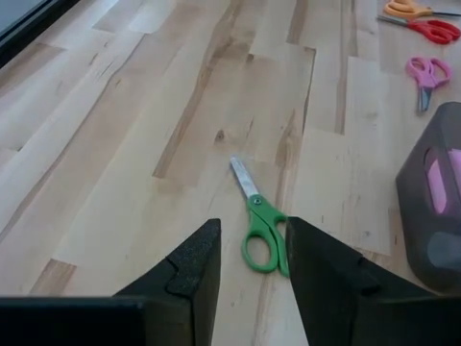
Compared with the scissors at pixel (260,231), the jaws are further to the left in the image.
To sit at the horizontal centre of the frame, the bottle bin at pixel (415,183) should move left.
